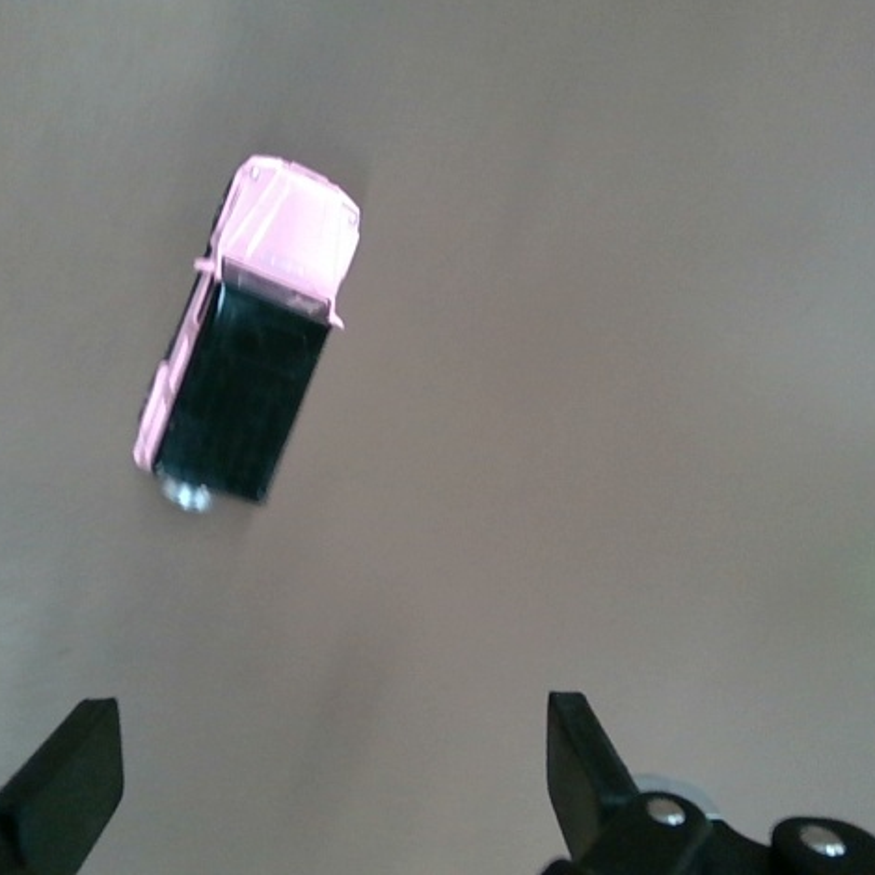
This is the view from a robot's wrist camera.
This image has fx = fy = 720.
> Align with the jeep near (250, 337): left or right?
left
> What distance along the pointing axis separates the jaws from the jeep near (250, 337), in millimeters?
roughly 93 mm
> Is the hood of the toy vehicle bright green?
No, the hood of the toy vehicle is pink.
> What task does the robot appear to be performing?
Possibly approaching an object to grasp it.
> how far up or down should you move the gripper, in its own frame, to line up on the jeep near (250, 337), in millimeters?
up 88 mm
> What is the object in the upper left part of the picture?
It is a toy car resembling a jeep.
